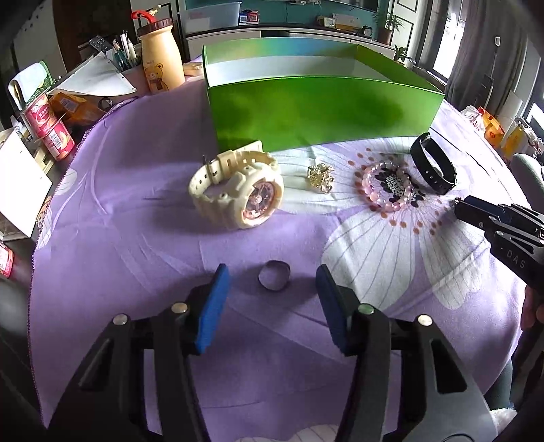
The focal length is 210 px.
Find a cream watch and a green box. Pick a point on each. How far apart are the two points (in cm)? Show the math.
Cream watch: pixel (252, 194), depth ≈ 12.4 cm
Green box: pixel (286, 92), depth ≈ 13.5 cm
Offset across the image ≈ 8.1 cm
Depth offset = 13.5 - 12.4 = 1.1 cm
Straight-line distance = √(offset across the image² + depth offset²) = √(8.1² + 1.1²) = 8.2 cm
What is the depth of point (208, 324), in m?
0.070
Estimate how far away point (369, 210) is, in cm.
15.2
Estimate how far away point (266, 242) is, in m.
0.137
